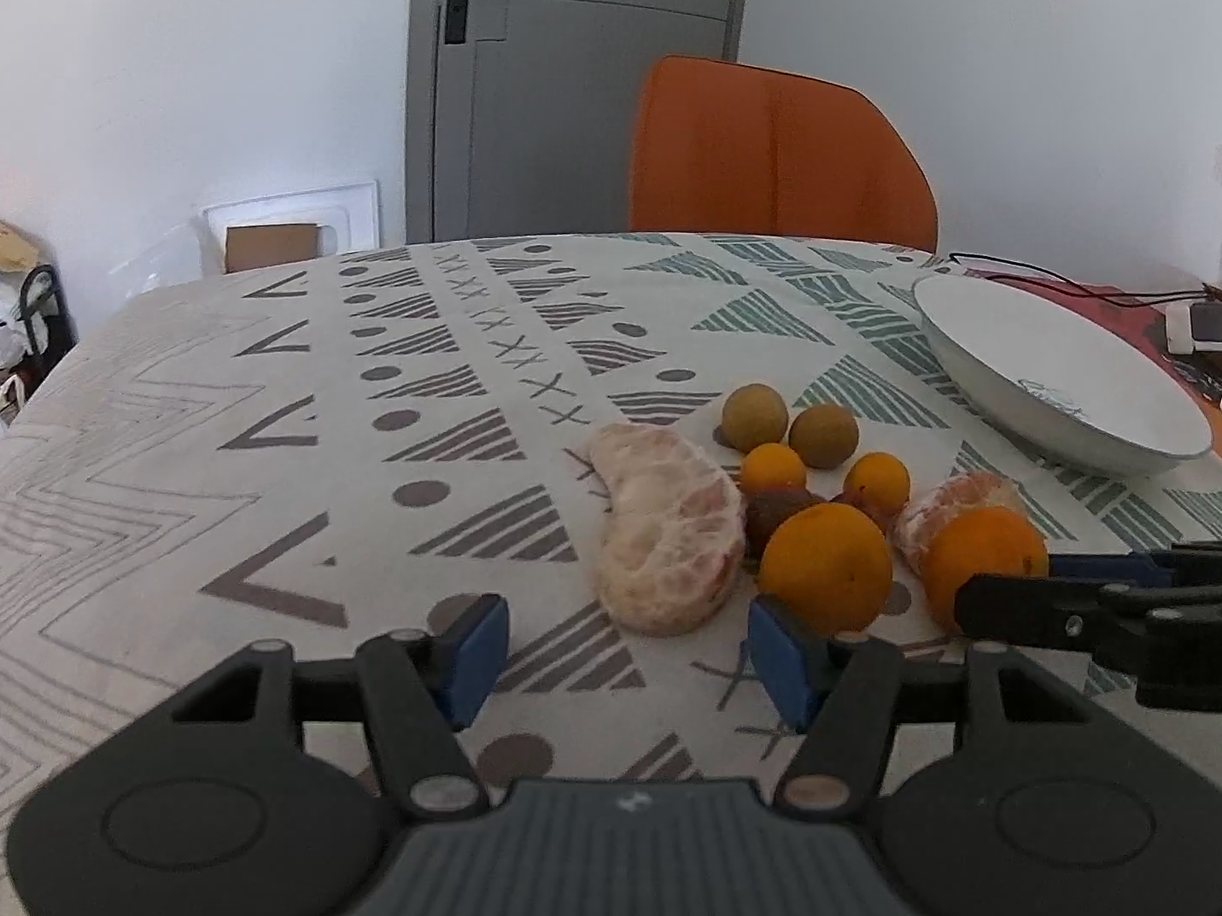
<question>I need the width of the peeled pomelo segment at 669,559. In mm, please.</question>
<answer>41 mm.</answer>
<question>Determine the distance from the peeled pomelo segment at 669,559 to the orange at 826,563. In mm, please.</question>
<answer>43 mm.</answer>
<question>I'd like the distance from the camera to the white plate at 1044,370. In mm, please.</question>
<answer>344 mm.</answer>
